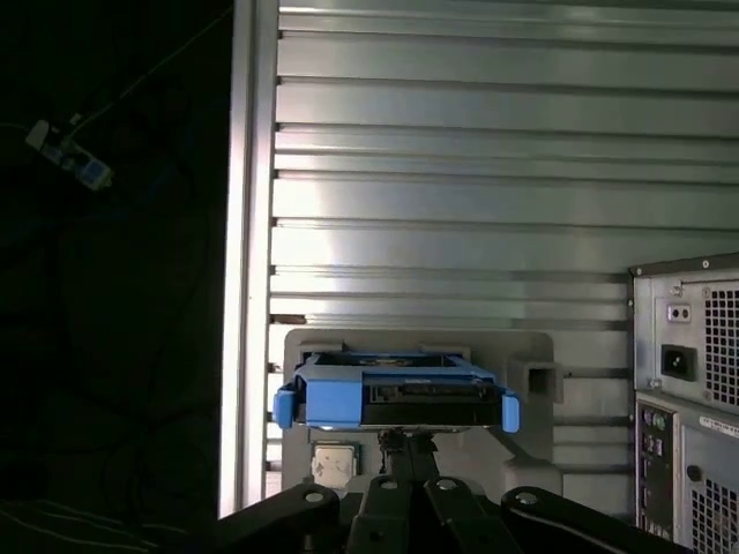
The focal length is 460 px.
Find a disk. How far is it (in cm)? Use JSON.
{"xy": [393, 397], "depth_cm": 21.9}
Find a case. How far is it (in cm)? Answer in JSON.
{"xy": [693, 392], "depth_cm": 32.1}
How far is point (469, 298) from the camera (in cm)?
37.8
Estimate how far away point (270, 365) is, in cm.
37.2
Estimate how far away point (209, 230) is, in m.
1.199
